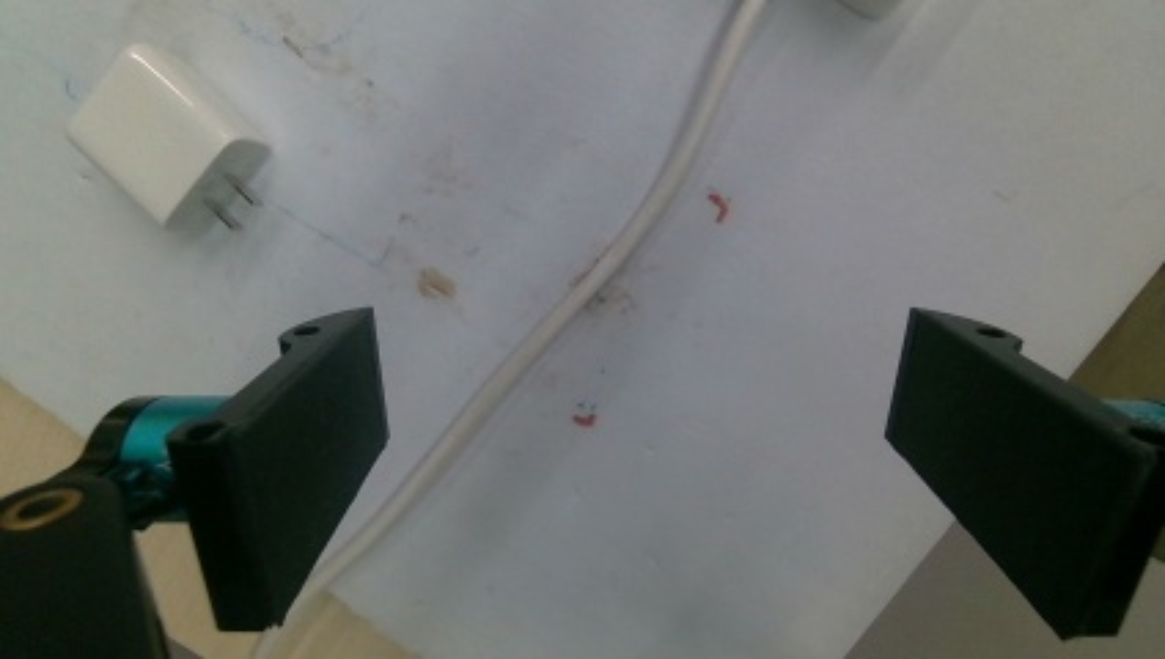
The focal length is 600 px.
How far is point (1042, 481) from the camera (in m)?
0.073
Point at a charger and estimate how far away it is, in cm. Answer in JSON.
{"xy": [163, 133], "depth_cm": 20.9}
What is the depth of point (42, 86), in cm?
23.7
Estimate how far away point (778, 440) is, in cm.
23.2
